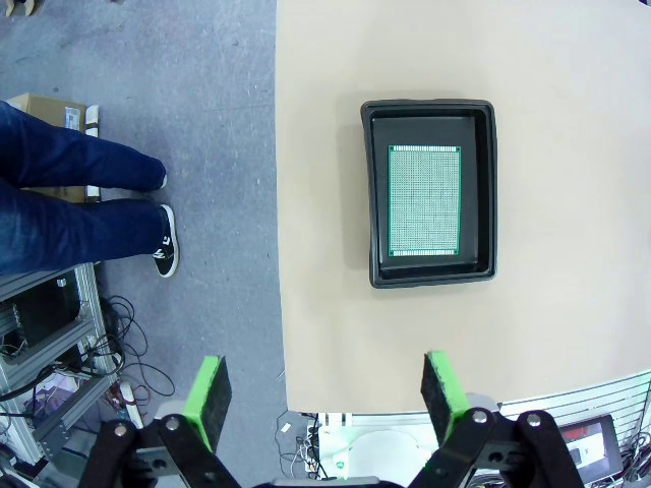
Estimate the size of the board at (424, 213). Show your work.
Physical span ≈ 12.0 cm
Edge pixels: (424, 256), (425, 146)
Apparent span = √((425 - 424)² + (256 - 146)²) = 110 px
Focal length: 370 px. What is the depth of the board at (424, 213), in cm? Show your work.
Distance from the camera = focal length × physical span / apparent span = 370 × 12.0 / 110 = 40.4 cm
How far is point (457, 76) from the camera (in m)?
0.35
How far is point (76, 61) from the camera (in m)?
1.18
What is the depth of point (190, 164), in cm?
126.2
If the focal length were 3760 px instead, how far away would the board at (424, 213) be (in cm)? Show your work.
Distance from the camera = focal length × physical span / apparent span = 3760 × 12.0 / 110 = 410.2 cm
